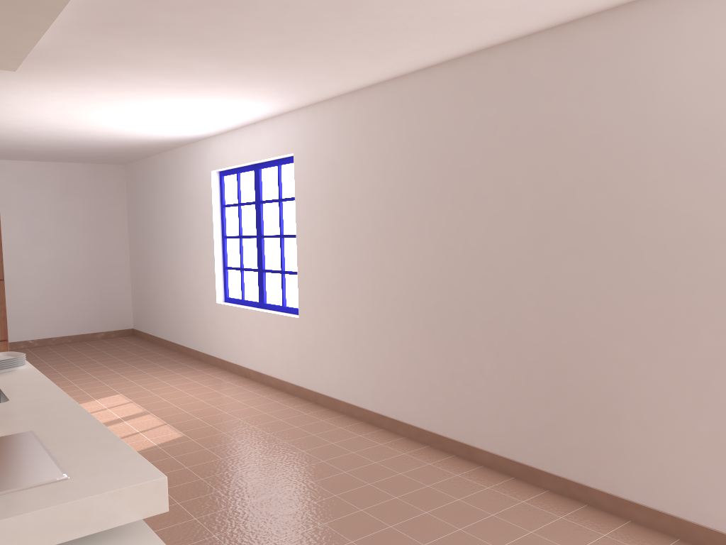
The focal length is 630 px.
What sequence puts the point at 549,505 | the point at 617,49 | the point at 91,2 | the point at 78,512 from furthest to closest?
the point at 549,505
the point at 617,49
the point at 91,2
the point at 78,512

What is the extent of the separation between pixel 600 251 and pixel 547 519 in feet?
4.48

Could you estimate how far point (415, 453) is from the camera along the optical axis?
162 inches

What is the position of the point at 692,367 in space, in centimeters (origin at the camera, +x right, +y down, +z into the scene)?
(148, 43, 283)

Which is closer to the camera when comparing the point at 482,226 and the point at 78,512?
the point at 78,512

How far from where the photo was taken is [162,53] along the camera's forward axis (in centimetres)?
358

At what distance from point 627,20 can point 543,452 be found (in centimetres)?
228

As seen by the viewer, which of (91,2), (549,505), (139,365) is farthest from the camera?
(139,365)

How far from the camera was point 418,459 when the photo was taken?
4.00 metres

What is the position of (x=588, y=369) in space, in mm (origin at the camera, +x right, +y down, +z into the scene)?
(1169, 501, 3254)

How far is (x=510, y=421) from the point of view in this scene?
12.1 ft

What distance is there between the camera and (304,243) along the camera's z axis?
5.38 m

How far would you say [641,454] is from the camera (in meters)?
3.05

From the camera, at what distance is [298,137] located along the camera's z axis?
5.35 metres

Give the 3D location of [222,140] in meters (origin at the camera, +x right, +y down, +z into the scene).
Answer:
(-1.46, -1.37, 6.53)

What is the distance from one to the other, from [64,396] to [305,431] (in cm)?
223

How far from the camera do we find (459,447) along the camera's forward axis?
4029 millimetres

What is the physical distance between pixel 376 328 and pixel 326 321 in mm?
659

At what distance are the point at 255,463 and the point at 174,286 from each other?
434cm

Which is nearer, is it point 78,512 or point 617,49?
point 78,512

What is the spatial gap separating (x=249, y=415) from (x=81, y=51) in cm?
292

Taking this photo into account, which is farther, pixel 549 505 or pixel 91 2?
pixel 549 505

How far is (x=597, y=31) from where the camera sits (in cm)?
310
